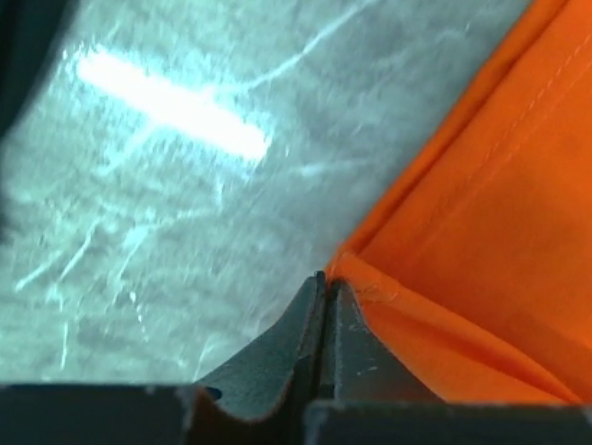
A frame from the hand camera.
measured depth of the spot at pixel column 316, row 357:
0.09 m
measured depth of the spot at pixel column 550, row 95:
0.15 m
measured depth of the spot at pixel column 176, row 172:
0.18 m
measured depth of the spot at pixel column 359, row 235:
0.18 m
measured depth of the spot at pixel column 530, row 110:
0.16 m
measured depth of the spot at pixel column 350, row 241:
0.18 m
